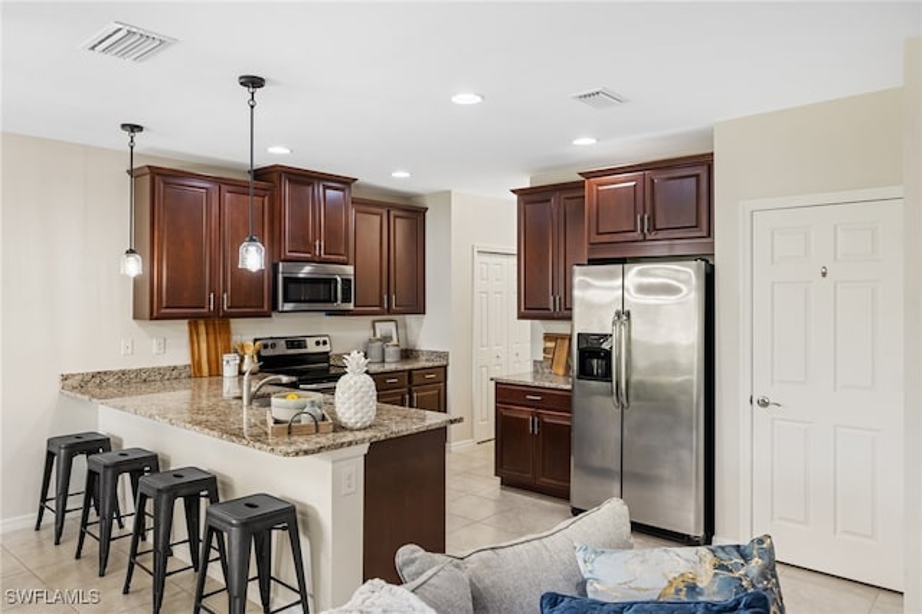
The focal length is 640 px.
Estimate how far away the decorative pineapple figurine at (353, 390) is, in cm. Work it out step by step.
Edges: (355, 350), (355, 430)
Real span ≈ 35.8 cm
Span in the image = 430 − 350 = 80 px
Depth = focal length × real span ÷ span in the image = 640 × 35.8 ÷ 80 = 286.4 cm
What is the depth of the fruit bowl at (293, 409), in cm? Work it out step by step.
Edges: (270, 407), (323, 404)
Real span ≈ 23.9 cm
Span in the image = √((323 − 270)² + (407 − 404)²) = 53 px
Depth = focal length × real span ÷ span in the image = 640 × 23.9 ÷ 53 = 288.6 cm
